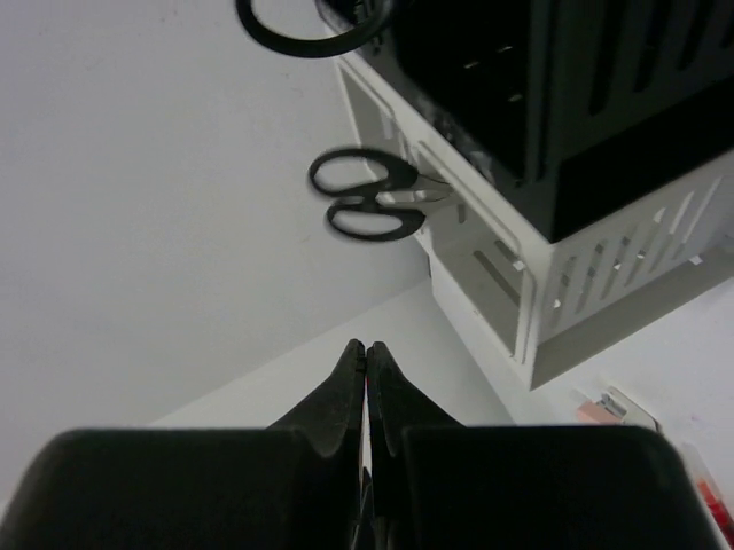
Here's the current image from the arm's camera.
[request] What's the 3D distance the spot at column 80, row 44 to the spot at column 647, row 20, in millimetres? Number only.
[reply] 493
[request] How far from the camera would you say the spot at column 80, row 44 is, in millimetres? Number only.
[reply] 420
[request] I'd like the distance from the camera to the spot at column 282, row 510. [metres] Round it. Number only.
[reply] 0.03
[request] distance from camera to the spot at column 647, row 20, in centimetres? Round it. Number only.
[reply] 10
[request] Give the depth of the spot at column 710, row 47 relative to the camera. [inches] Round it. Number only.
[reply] 5
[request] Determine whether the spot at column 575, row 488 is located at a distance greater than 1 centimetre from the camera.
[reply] yes
